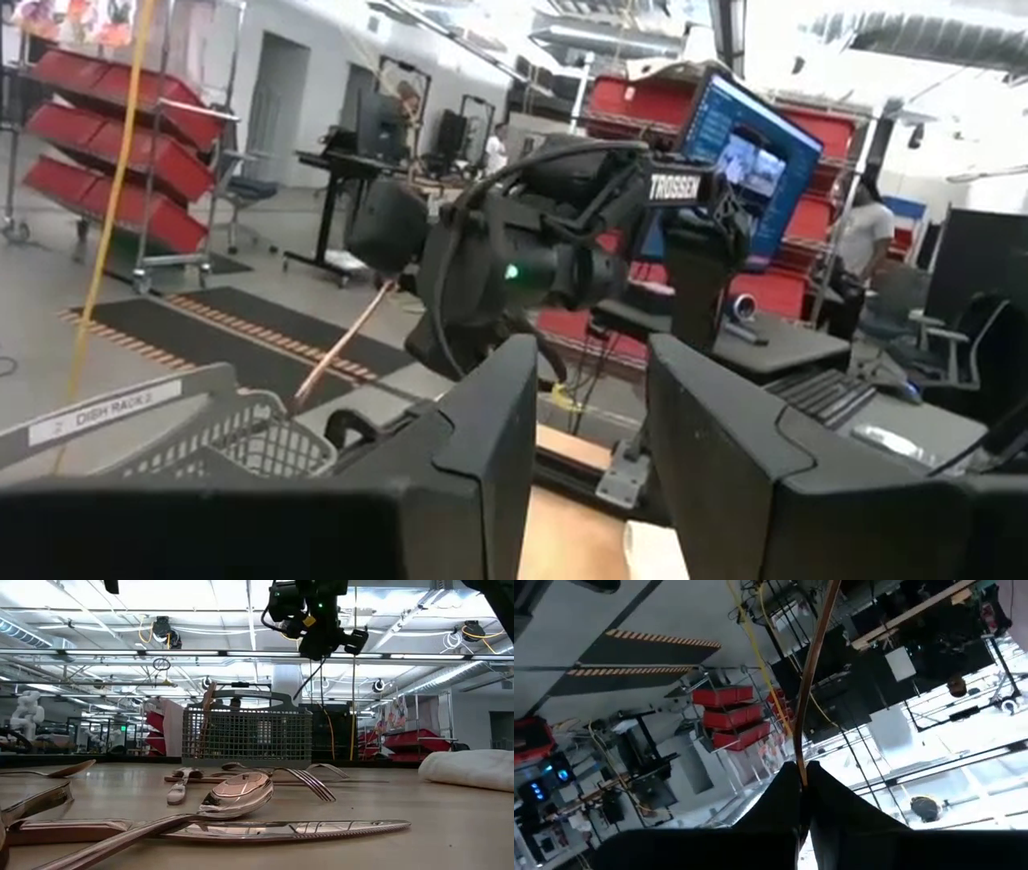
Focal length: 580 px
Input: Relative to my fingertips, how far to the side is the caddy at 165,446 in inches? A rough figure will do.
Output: left: 11
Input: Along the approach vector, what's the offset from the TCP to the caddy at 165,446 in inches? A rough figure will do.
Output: 10
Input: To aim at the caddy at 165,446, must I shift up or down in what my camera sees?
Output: down
